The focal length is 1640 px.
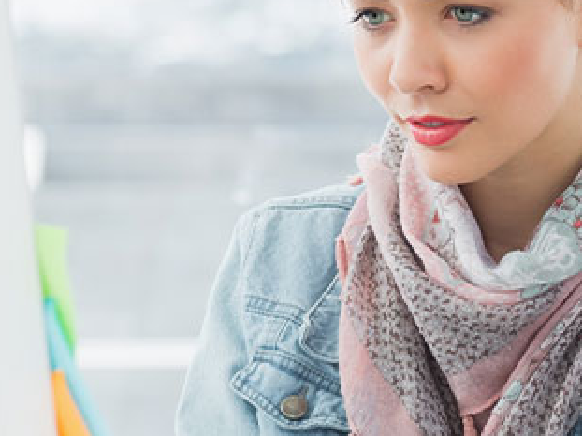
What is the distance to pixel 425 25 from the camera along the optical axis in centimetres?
115

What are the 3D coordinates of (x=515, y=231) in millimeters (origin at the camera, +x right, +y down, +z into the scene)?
(183, 11, 1338)

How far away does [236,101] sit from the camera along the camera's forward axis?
3883mm

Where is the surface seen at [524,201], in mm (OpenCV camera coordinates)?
(187, -14, 1315)

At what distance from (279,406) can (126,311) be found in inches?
111

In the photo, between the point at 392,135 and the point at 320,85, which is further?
the point at 320,85

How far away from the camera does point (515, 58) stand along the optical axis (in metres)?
1.16

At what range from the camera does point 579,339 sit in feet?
4.02

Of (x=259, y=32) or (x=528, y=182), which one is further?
(x=259, y=32)

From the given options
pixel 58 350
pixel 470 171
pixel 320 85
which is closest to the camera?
pixel 58 350

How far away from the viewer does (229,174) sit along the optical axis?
4.30 metres

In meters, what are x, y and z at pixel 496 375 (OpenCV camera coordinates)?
(0.16, 0.12, 1.24)

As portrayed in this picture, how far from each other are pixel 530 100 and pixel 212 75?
2.75 m

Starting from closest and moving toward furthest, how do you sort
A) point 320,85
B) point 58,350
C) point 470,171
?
1. point 58,350
2. point 470,171
3. point 320,85

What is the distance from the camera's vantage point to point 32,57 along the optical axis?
12.8 feet

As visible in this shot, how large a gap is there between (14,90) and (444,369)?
643mm

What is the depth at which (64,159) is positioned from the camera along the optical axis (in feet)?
13.0

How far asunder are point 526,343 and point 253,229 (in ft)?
0.88

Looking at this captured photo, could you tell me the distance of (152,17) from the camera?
388 centimetres

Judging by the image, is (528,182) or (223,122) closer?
(528,182)

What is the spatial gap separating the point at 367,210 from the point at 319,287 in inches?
3.0

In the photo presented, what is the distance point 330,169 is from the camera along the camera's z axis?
375 centimetres

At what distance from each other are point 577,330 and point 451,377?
102mm
